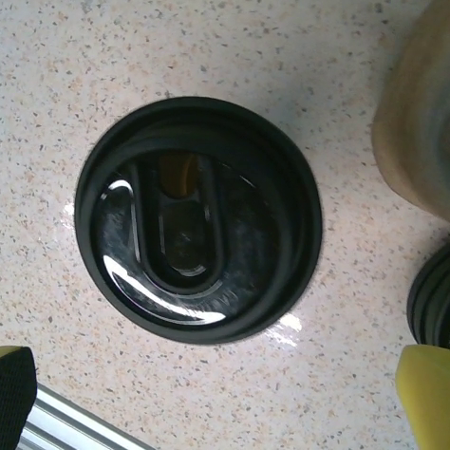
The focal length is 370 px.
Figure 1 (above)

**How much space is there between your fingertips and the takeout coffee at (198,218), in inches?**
About 1.7 inches

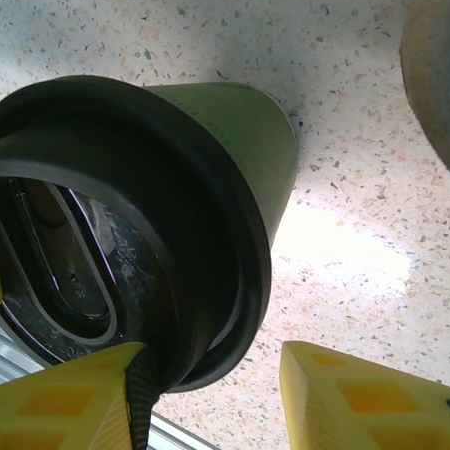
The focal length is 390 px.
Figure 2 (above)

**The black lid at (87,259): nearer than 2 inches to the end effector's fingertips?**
Yes

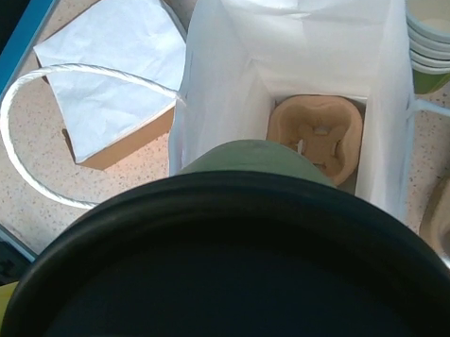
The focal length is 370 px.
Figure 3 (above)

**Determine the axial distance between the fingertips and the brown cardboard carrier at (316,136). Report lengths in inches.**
About 13.5 inches

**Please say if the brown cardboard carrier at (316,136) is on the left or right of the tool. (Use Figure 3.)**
Right

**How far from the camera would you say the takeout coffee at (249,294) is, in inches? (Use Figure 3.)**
About 2.1 inches

